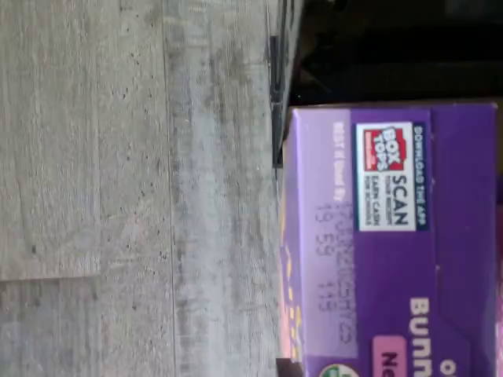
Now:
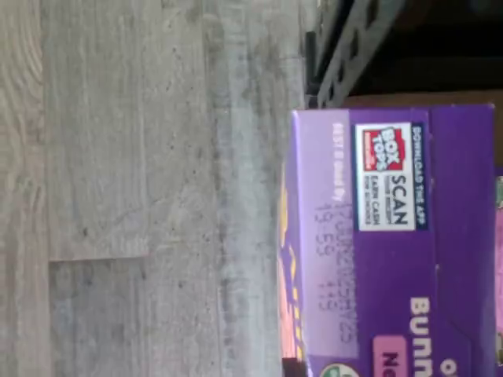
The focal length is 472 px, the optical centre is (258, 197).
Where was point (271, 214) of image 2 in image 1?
[233, 230]
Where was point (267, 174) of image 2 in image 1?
[230, 187]
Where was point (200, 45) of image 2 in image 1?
[159, 49]
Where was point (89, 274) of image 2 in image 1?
[37, 294]
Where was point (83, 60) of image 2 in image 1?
[35, 65]
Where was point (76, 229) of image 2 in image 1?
[24, 246]
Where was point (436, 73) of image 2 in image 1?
[395, 78]
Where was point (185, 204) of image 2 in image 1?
[141, 219]
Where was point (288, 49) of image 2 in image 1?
[253, 55]
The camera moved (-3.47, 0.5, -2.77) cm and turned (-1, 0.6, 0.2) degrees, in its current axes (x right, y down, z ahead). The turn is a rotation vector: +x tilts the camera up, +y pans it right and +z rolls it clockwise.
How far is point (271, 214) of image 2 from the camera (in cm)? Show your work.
Match in image 1: (233, 230)
Lens distortion: small
Without the rotation = (233, 230) rotated by (1, -0.6, -0.2) degrees = (228, 222)
Parallax in x = 228 - 271 = -43 px
Pixels from centre = 228 - 258 = -30 px
Depth = (focal length * move right - pixels from centre * move ahead) / parallax = (472 * (-3.47) - (-30) * (-2.77)) / (-43) = (-1637.84 - 83.1) / (-43) = -1720.94 / (-43) = 40.0 cm
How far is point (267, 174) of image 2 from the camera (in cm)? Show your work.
Match in image 1: (230, 187)
Lens distortion: small
Without the rotation = (230, 187) rotated by (1, -0.6, -0.2) degrees = (225, 179)
Parallax in x = 225 - 267 = -42 px
Pixels from centre = 225 - 258 = -33 px
Depth = (focal length * move right - pixels from centre * move ahead) / parallax = (472 * (-3.47) - (-33) * (-2.77)) / (-42) = (-1637.84 - 91.41) / (-42) = -1729.25 / (-42) = 41.2 cm
